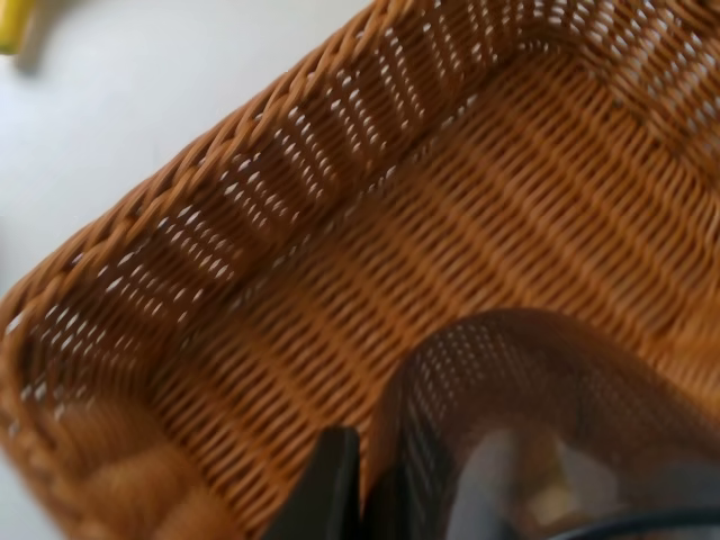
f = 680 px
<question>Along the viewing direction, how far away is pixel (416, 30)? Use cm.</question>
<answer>24.6</answer>
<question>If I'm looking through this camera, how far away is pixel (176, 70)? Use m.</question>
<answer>0.297</answer>
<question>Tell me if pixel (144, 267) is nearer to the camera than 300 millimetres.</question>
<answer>Yes.</answer>
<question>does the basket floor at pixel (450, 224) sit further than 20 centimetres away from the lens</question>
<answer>Yes.</answer>
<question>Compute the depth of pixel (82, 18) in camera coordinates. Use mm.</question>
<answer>299</answer>
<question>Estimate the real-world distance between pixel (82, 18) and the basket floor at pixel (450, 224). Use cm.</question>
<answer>18.4</answer>
